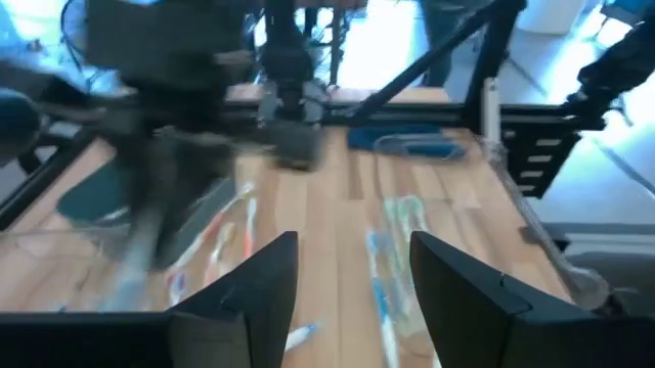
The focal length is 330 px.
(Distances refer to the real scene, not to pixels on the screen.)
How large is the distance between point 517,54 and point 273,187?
3.667 metres

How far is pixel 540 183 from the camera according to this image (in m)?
0.744

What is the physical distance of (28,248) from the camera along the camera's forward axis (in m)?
0.416

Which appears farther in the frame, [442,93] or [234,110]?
[442,93]

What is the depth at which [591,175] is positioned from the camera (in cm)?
196.8

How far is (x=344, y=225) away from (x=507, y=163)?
1.492 feet

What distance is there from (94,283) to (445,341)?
0.431 metres

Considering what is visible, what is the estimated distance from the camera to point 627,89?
612 mm

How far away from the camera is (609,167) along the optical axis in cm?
203.6

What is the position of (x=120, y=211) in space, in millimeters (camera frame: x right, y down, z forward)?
(-278, 32, 437)

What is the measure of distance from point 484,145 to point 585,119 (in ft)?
0.842

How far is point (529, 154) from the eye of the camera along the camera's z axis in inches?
27.53

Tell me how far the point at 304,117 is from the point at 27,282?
47.3 cm

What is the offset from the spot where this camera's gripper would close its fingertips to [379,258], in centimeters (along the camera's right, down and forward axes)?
(5.2, 7.1, 30.9)

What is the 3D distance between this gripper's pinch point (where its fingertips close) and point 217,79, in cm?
14.1

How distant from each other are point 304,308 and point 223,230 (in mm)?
160

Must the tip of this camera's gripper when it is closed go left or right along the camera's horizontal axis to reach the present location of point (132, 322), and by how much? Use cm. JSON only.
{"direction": "left", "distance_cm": 3.0}

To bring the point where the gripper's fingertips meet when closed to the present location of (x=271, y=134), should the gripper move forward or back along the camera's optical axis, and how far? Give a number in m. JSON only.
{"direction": "forward", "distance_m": 0.081}

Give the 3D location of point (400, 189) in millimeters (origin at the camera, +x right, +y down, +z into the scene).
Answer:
(111, 4, 520)

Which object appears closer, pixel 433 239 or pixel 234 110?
pixel 433 239

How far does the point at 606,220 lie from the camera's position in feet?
5.509

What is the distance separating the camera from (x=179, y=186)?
0.658 ft

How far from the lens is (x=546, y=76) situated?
2.904 m

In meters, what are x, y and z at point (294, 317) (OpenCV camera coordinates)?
(-0.038, 0.142, 0.360)

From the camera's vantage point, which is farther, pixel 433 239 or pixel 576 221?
pixel 576 221

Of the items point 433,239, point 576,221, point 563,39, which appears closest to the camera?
point 433,239

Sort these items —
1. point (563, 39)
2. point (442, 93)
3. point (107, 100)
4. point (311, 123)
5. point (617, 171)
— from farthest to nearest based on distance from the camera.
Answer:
1. point (563, 39)
2. point (617, 171)
3. point (442, 93)
4. point (311, 123)
5. point (107, 100)
